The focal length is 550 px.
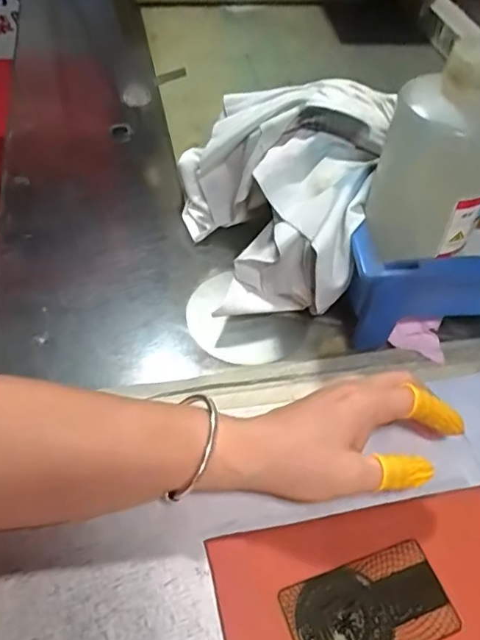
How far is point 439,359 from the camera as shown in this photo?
402mm

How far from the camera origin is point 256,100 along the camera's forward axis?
421 mm

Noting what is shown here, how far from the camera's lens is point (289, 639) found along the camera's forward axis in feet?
0.894

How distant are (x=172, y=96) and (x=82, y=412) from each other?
458 mm

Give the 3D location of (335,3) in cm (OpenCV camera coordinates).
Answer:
(13.6, -45.1, 78.7)

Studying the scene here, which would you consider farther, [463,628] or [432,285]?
[432,285]

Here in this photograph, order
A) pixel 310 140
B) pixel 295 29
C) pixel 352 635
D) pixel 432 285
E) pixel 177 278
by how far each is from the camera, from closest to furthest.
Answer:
pixel 352 635
pixel 432 285
pixel 310 140
pixel 177 278
pixel 295 29

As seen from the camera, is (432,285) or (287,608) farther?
(432,285)

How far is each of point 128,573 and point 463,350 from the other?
0.279 m

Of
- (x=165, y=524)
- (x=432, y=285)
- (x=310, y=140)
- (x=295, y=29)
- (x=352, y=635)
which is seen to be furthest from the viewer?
(x=295, y=29)

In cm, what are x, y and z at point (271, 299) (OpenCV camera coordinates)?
(2.4, -1.6, 41.9)

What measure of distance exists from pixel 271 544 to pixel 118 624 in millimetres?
88

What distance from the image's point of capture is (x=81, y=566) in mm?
290

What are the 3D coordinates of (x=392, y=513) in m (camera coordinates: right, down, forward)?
(0.089, 0.112, 0.318)

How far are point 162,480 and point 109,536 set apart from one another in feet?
0.149

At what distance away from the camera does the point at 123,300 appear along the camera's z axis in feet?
1.347

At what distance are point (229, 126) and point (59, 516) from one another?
11.90 inches

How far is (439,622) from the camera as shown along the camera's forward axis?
0.282m

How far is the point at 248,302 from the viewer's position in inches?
16.35

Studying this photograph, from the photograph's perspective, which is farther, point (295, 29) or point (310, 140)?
point (295, 29)

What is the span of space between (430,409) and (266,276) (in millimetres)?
161

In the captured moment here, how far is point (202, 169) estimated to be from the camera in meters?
0.446

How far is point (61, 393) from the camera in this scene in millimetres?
304
